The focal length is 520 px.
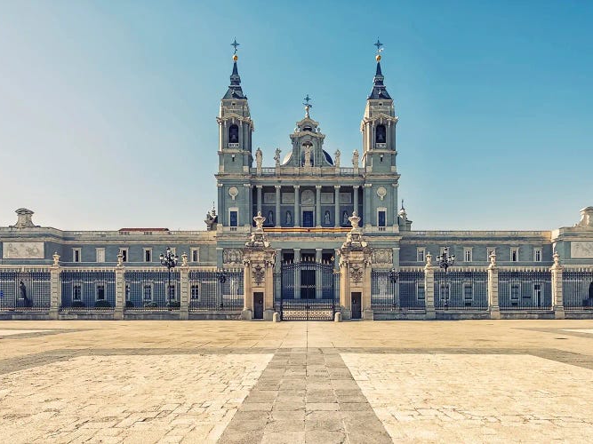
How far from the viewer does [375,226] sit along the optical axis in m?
63.9

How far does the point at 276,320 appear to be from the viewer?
2983 centimetres

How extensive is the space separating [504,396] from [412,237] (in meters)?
55.0

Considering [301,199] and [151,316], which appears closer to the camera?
[151,316]

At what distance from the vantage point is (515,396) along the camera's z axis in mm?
9562

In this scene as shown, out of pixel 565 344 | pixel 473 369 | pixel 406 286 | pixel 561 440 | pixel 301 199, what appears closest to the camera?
pixel 561 440

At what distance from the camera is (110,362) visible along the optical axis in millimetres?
13995

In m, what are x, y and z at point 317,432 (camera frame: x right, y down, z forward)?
(0.31, 3.00, 7.35)

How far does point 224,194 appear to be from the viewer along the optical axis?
64898mm

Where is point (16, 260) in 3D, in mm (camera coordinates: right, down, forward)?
(-31964, 4411, 59583)

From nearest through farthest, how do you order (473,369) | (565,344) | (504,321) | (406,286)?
(473,369) → (565,344) → (504,321) → (406,286)

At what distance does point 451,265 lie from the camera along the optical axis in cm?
5453

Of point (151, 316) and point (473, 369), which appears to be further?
point (151, 316)

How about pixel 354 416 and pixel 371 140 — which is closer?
pixel 354 416

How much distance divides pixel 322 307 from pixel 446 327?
1607 centimetres

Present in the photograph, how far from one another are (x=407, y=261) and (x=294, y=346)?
4830 cm

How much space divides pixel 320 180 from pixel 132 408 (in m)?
58.4

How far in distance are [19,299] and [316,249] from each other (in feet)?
105

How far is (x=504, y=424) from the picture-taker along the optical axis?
7.75 m

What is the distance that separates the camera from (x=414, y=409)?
28.2 ft

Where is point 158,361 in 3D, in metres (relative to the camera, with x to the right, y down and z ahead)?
(-3.73, 3.79, 14.05)

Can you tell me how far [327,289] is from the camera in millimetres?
59124

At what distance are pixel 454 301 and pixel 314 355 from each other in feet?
154
